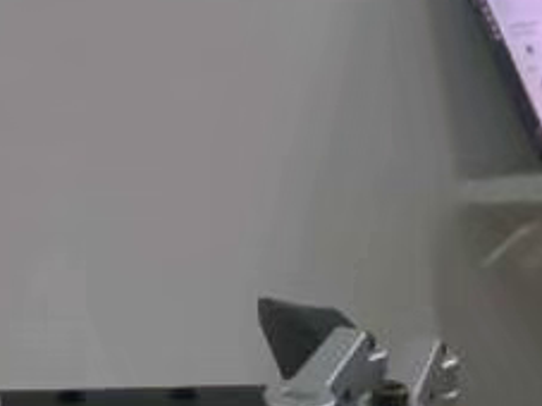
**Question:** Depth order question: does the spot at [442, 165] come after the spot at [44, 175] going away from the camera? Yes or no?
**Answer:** yes

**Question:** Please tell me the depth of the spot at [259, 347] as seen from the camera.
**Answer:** about 72.7cm

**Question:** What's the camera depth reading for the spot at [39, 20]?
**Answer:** about 66.2cm

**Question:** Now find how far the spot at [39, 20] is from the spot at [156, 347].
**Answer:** about 30.7cm

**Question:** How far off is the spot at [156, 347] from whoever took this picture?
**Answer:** about 69.8cm

